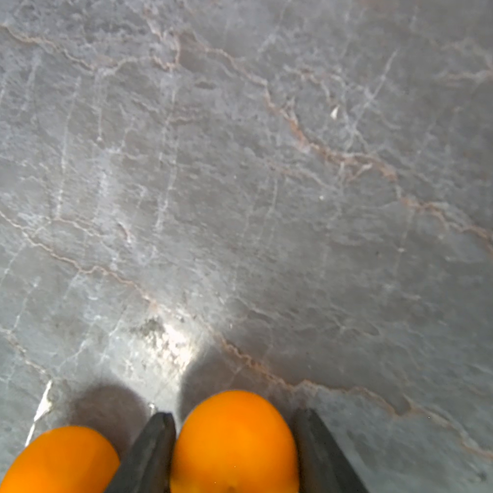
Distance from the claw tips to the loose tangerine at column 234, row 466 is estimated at 2.1 centimeters.
